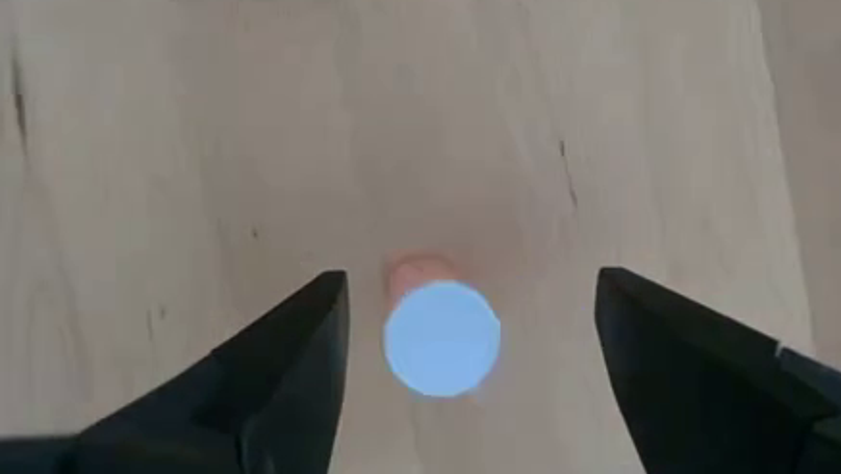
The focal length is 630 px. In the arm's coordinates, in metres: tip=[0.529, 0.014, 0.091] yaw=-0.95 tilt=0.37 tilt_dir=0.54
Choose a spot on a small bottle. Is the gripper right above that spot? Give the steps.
Small bottle: pixel (443, 326)
Spot straight below the gripper: (448, 253)
Gap right in the image ≈ -0.005 m
Gap up in the image ≈ -0.011 m
Image right, in the arm's axes = (cos(yaw), sin(yaw)) = (cos(-0.95), sin(-0.95)) = (0.582, -0.813)
Image up, in the arm's axes = (-sin(yaw), cos(yaw)) = (0.813, 0.582)
Move = gap right · image right + gap up · image up = -0.005 · (0.582, -0.813) + (-0.011) · (0.813, 0.582) = (-0.012, -0.002) m
Goal = tip + move = (0.529, 0.014) + (-0.012, -0.002) = (0.517, 0.012) m
Distance to move = √((-0.012)² + (-0.002)²) = 0.012 m
Lined up (within 0.02 m)? 0.012 < 0.02, so yes
